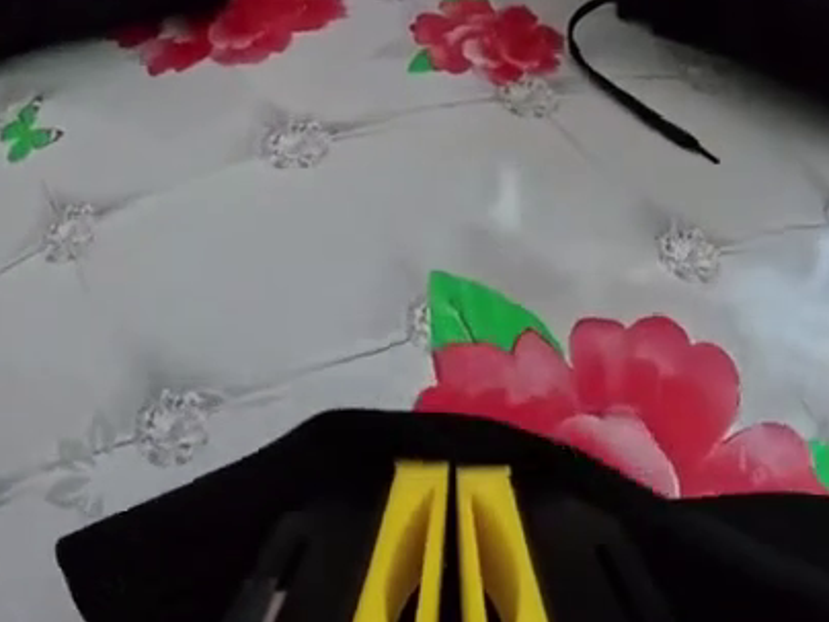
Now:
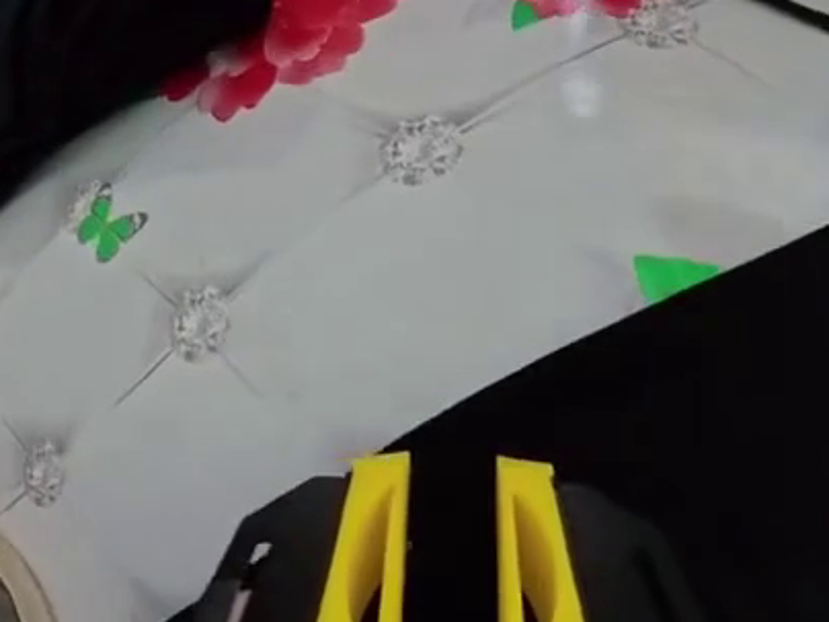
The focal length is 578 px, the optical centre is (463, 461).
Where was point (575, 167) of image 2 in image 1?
[411, 190]
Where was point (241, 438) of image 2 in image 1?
[69, 336]
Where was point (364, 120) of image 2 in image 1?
[262, 108]
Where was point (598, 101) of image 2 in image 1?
[450, 144]
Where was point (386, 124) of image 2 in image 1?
[278, 117]
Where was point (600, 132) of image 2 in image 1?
[441, 169]
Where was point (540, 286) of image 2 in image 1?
[349, 273]
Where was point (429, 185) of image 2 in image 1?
[291, 174]
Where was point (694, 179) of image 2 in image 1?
[504, 223]
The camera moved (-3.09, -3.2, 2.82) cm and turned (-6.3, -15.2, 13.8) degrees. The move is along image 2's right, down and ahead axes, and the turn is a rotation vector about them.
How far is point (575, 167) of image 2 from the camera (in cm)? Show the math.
Match in image 1: (411, 190)
Lens distortion: too large to triangulate
Depth by eye ≈ 17.9 cm
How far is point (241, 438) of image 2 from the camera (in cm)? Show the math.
Match in image 1: (69, 336)
Lens distortion: too large to triangulate
Depth by eye ≈ 19.8 cm
